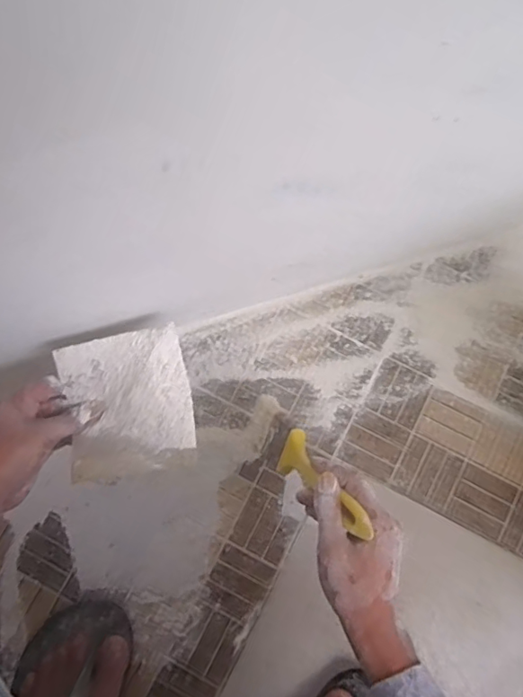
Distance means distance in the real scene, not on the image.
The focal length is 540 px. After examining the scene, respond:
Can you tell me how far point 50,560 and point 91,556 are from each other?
0.045 meters

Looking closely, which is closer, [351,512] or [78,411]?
[351,512]

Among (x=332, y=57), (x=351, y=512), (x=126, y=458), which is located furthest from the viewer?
(x=332, y=57)

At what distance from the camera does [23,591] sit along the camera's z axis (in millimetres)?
581

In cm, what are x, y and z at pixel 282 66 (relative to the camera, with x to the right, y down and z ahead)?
(2.7, -36.8, 69.7)

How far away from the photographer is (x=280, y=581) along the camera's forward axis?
1.922 feet

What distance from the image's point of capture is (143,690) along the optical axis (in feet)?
1.851

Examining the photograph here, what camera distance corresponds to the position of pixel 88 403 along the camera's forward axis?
1.661 ft

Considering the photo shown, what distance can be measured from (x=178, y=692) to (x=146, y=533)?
16.6 centimetres

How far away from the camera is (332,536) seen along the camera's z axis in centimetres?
42.3

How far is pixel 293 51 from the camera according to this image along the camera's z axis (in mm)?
689

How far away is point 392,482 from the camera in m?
0.606

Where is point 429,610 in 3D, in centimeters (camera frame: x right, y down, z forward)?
(19.0, 29.6, 60.5)

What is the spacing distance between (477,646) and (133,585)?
1.246 feet

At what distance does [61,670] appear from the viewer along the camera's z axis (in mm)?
542

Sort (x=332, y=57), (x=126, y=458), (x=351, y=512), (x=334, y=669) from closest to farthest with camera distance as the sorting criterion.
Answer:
(x=351, y=512) < (x=126, y=458) < (x=334, y=669) < (x=332, y=57)

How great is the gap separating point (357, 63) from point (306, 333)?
38.1 centimetres

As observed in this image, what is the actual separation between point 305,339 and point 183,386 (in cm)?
18.2

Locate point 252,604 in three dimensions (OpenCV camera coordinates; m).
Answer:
(-0.009, 0.278, 0.581)

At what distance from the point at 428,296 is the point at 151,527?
41.9 centimetres

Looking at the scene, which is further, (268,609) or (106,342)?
(268,609)

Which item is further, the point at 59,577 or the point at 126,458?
the point at 59,577

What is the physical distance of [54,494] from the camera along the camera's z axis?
60.3 cm
